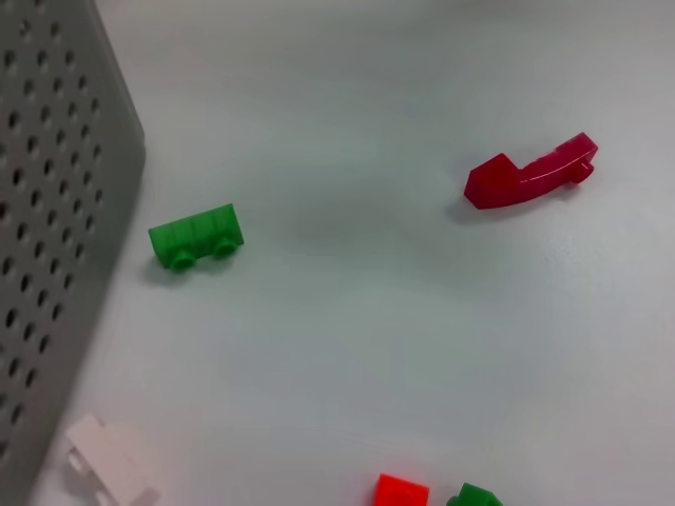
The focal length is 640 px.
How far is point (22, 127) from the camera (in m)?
0.16
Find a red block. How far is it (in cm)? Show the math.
Position in the image: (394, 490)
Endpoints: (377, 490), (428, 490)
Size in the image = 428 - 377 = 51 px
Physical size ~ 1.5 cm
Depth = focal length * physical size / size in the image = 640 * 1.5 / 51 = 18.8 cm
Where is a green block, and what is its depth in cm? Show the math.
Position in the image: (212, 232)
Endpoints: (155, 253), (239, 226)
Size in the image = sqrt((239 - 155)**2 + (253 - 226)**2) = 88 px
Physical size ~ 3.1 cm
Depth = focal length * physical size / size in the image = 640 * 3.1 / 88 = 22.5 cm
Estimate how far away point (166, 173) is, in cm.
26.1
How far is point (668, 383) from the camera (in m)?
0.22
